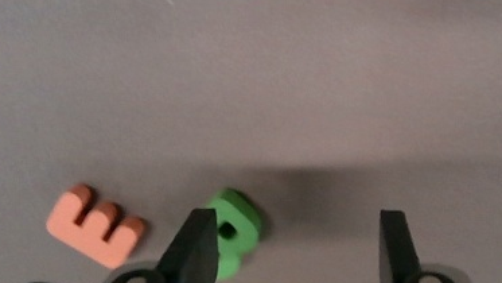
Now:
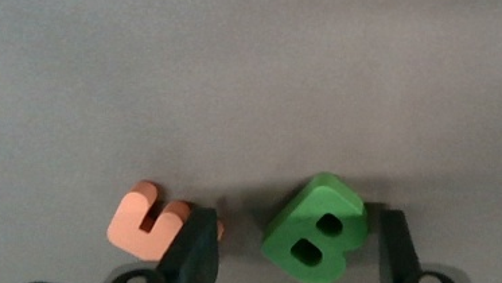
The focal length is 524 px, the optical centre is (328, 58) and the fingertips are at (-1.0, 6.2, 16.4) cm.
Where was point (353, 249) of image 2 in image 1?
[246, 251]
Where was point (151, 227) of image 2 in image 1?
[84, 222]
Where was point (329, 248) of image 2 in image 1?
[225, 249]
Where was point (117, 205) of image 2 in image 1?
[55, 203]
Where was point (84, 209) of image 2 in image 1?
[27, 204]
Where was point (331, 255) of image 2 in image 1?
[227, 255]
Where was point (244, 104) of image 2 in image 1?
[166, 127]
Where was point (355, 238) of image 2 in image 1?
[247, 242]
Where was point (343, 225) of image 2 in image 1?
[238, 231]
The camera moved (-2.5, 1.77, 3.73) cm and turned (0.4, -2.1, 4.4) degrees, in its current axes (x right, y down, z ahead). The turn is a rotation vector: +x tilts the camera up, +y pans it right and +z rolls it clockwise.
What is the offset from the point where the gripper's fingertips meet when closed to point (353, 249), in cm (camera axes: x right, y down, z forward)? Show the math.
Same point in image 1: (246, 251)
Lens distortion: small
Corrected for the turn = (246, 251) rotated by (-0.4, 2.1, -4.4) degrees = (280, 259)
Disparity in x = 280 - 353 = -73 px
Pixels from centre = 280 - 328 = -48 px
Depth = (focal length × move right - pixels from centre × move ahead) / disparity = (524 × (-2.5) - (-48) × 3.73) / (-73) = (-1310 - (-179.04)) / (-73) = -1130.96 / (-73) = 15.5 cm
Right of the camera = (x - centre x) × depth / focal length = (353 - 328) × 15.5 / 524 = 0.7 cm
Down from the camera = (y - centre y) × depth / focal length = (249 - 58) × 15.5 / 524 = 5.6 cm
Offset = (right, down, depth) - fingertips = (0.7, 5.6, 15.5) - (-1.0, 6.2, 16.4) = (1.7, -0.6, -0.9) cm
Would closing now pinch that exact spot? yes
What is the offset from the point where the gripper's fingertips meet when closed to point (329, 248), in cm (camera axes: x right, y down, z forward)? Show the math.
Same point in image 1: (225, 249)
Lens distortion: small
Corrected for the turn = (225, 249) rotated by (-0.4, 2.1, -4.4) degrees = (260, 259)
Disparity in x = 260 - 329 = -69 px
Pixels from centre = 260 - 328 = -68 px
Depth = (focal length × move right - pixels from centre × move ahead) / disparity = (524 × (-2.5) - (-68) × 3.73) / (-69) = (-1310 - (-253.64)) / (-69) = -1056.36 / (-69) = 15.3 cm
Right of the camera = (x - centre x) × depth / focal length = (329 - 328) × 15.3 / 524 = 0.0 cm
Down from the camera = (y - centre y) × depth / focal length = (248 - 58) × 15.3 / 524 = 5.5 cm
Offset = (right, down, depth) - fingertips = (0.0, 5.5, 15.3) - (-1.0, 6.2, 16.4) = (1.0, -0.7, -1.1) cm
Would closing now pinch that exact spot? yes
